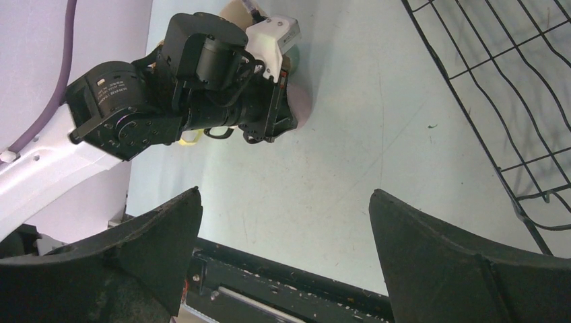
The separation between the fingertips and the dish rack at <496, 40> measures 392 mm.
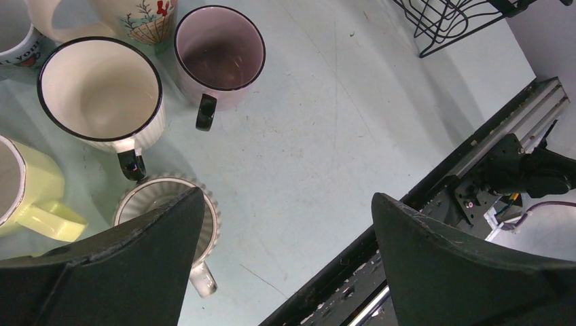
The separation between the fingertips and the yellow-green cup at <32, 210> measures 193 mm.
